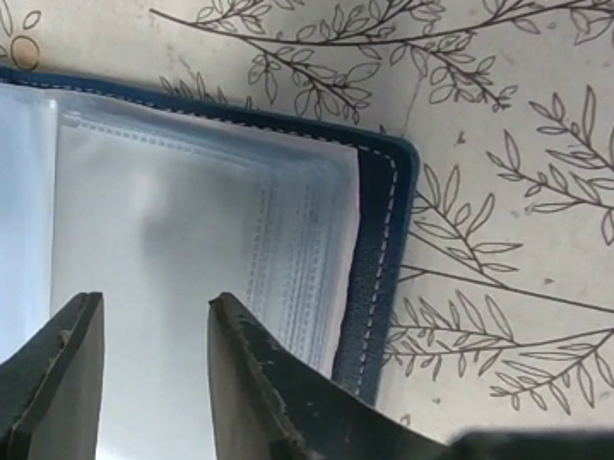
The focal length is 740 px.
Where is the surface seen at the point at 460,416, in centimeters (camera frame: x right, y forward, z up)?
(3.2, 16.8, -4.0)

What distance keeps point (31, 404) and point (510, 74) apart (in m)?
0.102

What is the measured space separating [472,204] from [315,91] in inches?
1.51

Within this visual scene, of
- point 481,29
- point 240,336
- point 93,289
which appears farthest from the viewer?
point 93,289

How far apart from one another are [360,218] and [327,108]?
0.078 ft

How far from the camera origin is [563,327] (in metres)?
0.154

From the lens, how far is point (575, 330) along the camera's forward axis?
15.3cm

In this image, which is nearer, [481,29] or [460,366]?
[481,29]

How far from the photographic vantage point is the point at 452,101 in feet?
0.484

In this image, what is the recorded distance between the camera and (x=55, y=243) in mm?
189

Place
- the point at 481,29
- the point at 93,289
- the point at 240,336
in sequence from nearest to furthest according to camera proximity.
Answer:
the point at 240,336 → the point at 481,29 → the point at 93,289

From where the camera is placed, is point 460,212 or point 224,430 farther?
point 460,212

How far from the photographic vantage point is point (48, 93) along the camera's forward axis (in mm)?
177

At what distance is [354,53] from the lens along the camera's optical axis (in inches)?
5.94

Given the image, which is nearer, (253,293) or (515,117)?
(515,117)

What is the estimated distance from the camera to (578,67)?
0.138 meters

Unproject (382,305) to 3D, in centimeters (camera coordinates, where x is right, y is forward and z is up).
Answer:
(1.5, 16.5, -1.6)

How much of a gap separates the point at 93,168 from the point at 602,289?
0.370 feet

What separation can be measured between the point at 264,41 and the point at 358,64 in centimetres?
2.1

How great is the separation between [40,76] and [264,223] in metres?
0.071

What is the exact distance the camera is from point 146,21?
16.5 centimetres

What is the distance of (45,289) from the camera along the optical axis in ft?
0.638

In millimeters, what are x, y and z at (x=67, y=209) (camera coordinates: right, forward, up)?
(-62, 184, 5)
